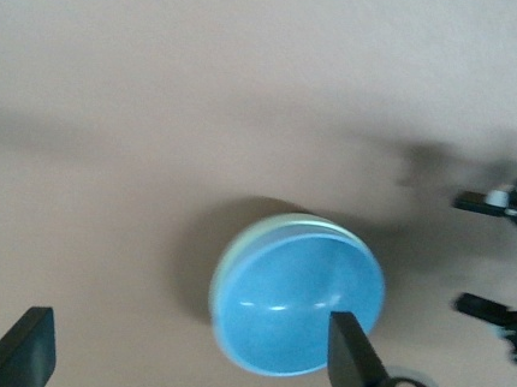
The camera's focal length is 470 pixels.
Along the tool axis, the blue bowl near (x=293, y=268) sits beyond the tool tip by 23 cm.
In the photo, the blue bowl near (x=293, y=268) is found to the right of the gripper.
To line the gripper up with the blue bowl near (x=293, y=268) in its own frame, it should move 7 cm right and 5 cm down.
